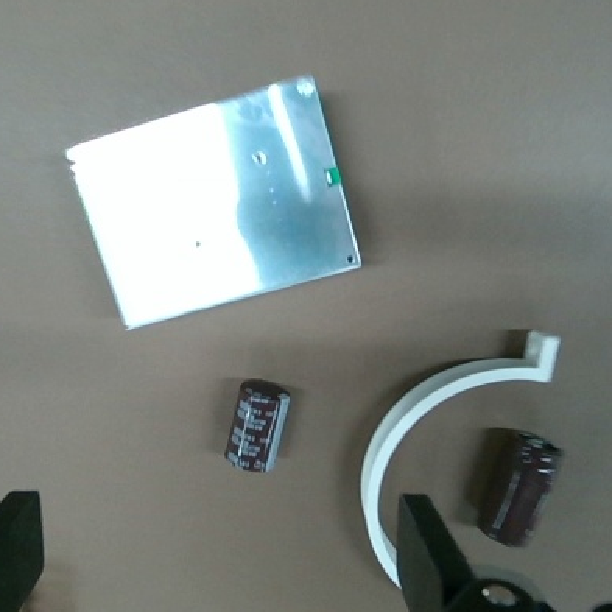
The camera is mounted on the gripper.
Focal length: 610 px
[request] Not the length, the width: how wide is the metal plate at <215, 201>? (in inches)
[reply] roughly 5.1 in
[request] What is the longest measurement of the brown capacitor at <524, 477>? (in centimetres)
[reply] roughly 6.5 cm
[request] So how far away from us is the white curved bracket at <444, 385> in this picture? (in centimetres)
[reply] roughly 33.7 cm
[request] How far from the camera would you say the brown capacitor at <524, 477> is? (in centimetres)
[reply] roughly 34.1 cm
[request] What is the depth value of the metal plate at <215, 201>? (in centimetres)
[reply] roughly 31.0 cm
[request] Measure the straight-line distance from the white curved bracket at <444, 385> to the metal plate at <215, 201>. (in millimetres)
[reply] roughly 162 mm
